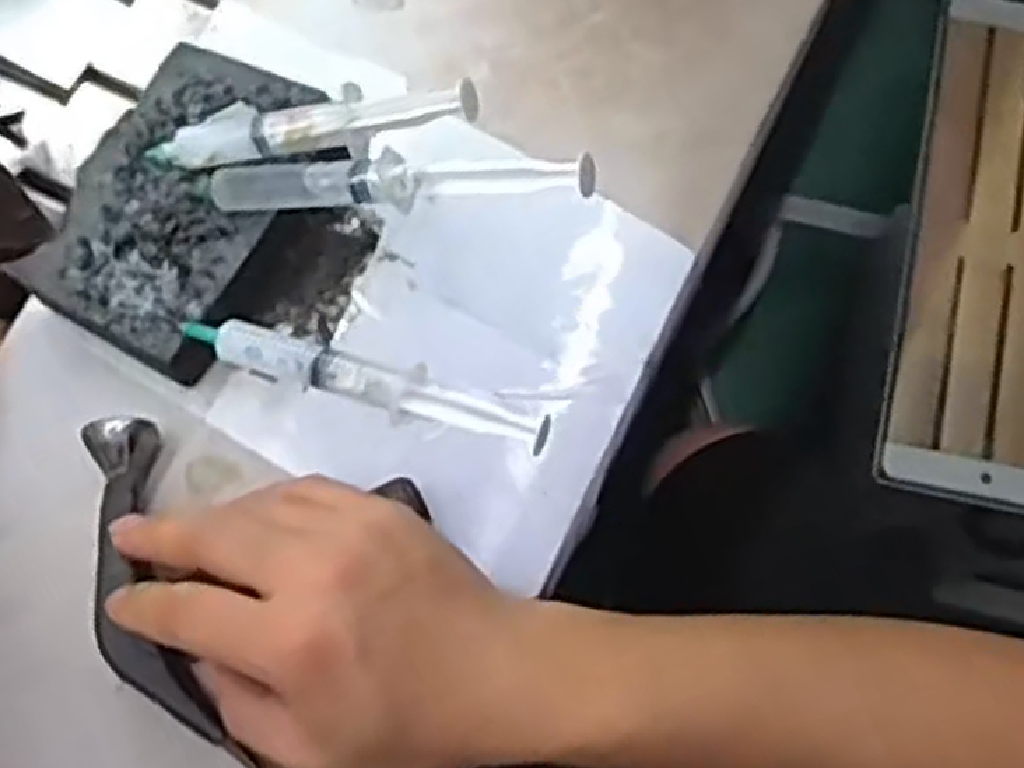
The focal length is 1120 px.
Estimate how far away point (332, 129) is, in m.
0.428
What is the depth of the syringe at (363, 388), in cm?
42.4
